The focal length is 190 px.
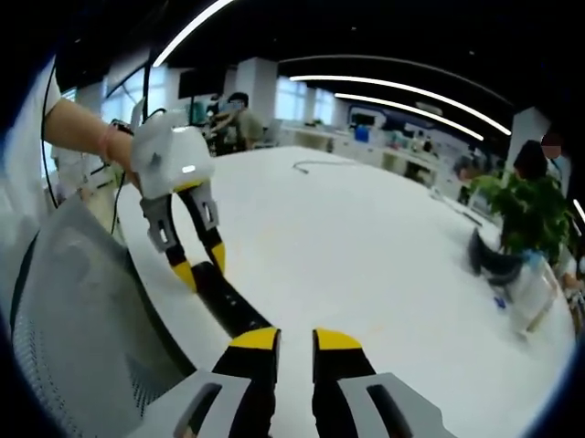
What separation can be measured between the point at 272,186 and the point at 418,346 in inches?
20.51

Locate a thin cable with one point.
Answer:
[314, 162]

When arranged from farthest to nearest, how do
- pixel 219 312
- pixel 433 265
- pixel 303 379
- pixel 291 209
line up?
pixel 291 209 > pixel 433 265 > pixel 219 312 > pixel 303 379

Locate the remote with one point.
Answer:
[233,309]

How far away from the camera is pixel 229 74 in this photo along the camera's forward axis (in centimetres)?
273.9

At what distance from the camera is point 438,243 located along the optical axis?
1.280ft

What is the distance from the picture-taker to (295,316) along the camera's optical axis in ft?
0.71

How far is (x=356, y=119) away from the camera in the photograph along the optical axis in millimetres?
4215

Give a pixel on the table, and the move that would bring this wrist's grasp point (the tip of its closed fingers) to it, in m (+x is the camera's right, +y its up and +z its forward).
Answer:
(366, 246), offset (0.126, 0.033, 0.223)

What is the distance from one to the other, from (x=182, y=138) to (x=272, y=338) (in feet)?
0.55

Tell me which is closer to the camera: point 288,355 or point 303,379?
point 303,379

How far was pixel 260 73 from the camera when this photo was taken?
9.353 feet

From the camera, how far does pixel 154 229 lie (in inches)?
6.82

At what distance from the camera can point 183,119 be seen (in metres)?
0.13

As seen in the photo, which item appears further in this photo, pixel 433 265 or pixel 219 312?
pixel 433 265

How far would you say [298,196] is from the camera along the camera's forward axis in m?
0.51

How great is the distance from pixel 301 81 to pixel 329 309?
209.70 inches

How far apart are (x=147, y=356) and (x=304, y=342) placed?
0.18 meters

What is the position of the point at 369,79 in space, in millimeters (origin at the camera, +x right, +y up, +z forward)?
(1844, 3776, 3294)

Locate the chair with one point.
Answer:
(82, 310)

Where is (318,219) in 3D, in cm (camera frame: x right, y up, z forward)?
(5.4, 3.4, 41.8)
